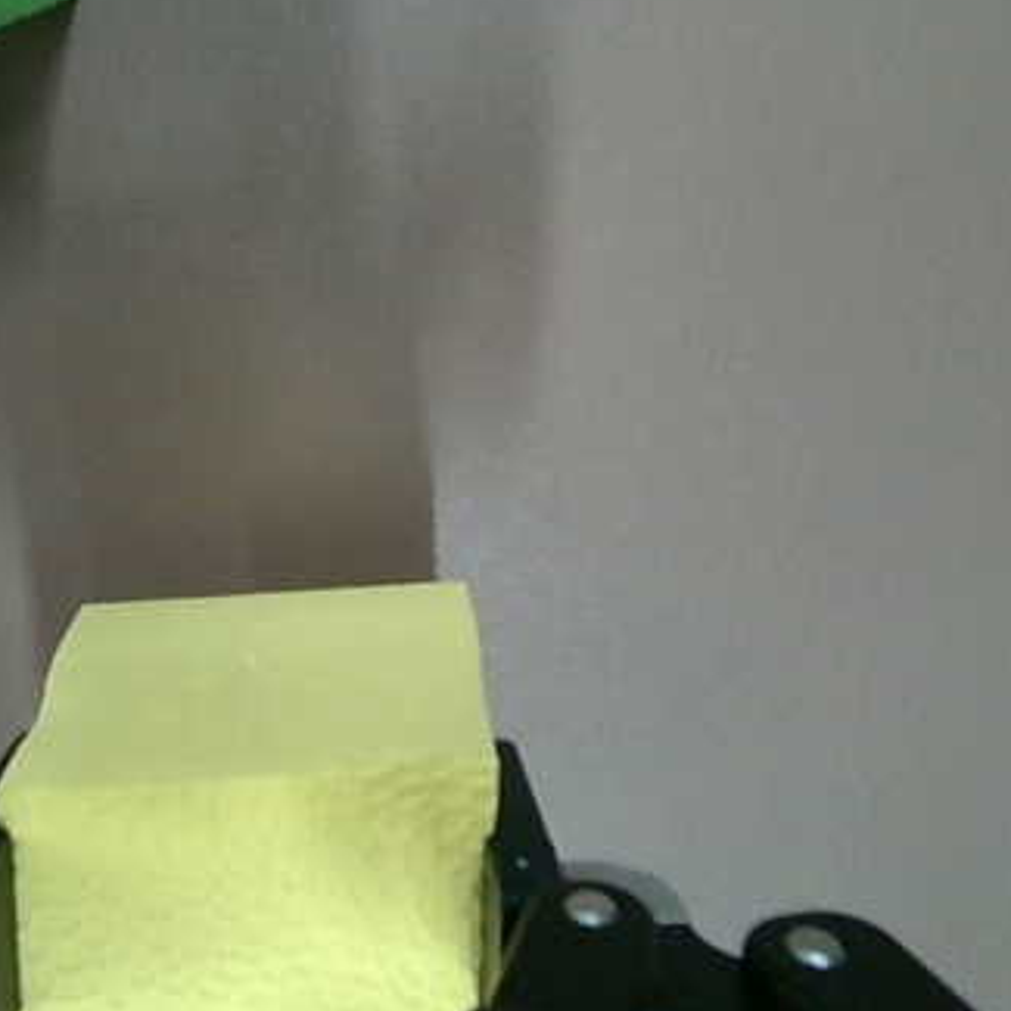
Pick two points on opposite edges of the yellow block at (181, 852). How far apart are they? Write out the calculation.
True span ≈ 4.8 cm
Opposite edges: (17, 852), (480, 852)
Apparent span = 480 - 17 = 463 px
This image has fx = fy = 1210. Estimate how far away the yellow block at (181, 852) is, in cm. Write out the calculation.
Depth = focal length * true span / apparent span = 1210 * 4.8 / 463 = 12.5 cm
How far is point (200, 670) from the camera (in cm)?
14.9
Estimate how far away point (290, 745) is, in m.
0.131
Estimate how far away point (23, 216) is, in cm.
19.2
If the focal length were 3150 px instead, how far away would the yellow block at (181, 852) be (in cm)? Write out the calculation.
Depth = focal length * true span / apparent span = 3150 * 4.8 / 463 = 32.7 cm
